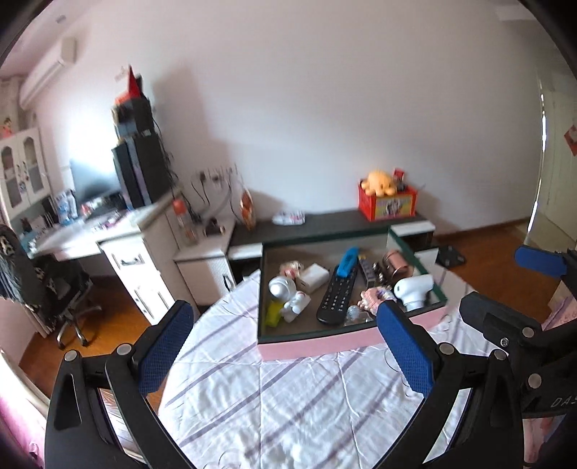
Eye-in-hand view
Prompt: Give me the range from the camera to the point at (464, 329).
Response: Looking through the camera, the point at (464, 329) is about 24.7 centimetres away.

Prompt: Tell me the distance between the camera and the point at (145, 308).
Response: The point at (145, 308) has a depth from the camera of 105.6 centimetres.

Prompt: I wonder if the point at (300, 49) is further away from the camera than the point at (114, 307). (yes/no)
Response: No

